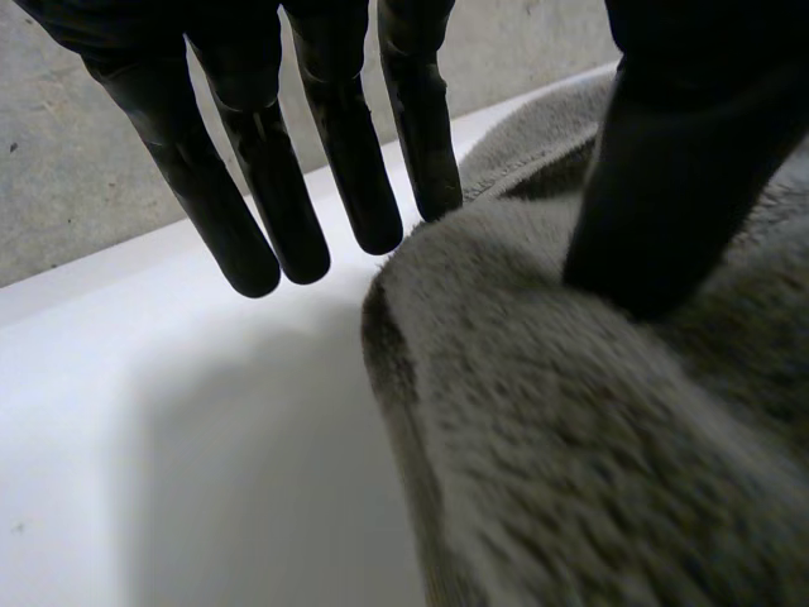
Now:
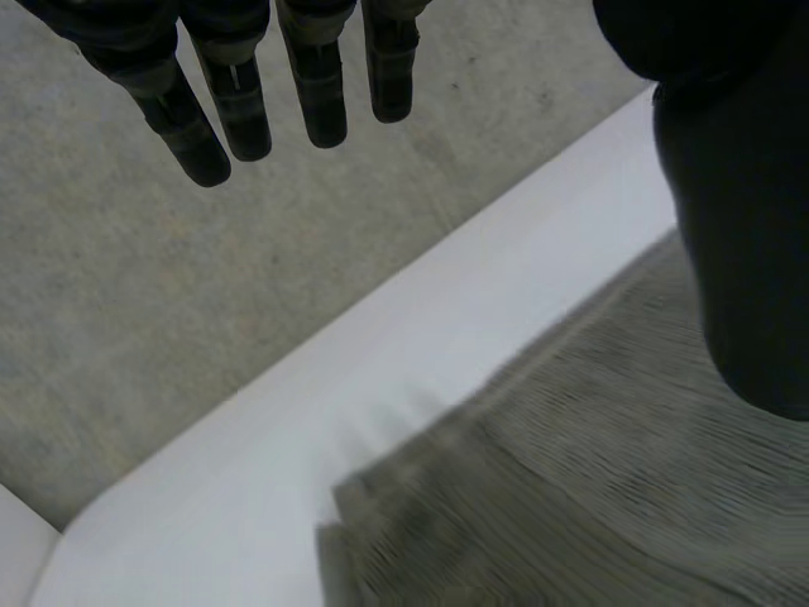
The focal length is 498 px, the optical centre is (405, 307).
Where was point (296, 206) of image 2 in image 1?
[64, 82]
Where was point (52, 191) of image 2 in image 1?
out of view
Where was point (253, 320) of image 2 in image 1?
out of view
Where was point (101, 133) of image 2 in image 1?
out of view
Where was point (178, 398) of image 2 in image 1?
out of view
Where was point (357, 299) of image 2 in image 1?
[137, 232]
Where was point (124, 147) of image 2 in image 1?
out of view
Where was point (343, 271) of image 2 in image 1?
[123, 191]
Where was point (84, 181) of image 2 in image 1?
out of view
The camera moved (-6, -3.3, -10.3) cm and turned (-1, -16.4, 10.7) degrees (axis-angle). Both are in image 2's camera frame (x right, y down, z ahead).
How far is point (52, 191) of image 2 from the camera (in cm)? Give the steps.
Match in image 1: out of view, so can't triangulate
Depth ~ 48.6 cm
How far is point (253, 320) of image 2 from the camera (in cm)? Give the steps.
Match in image 1: out of view, so can't triangulate
Depth ~ 57.8 cm
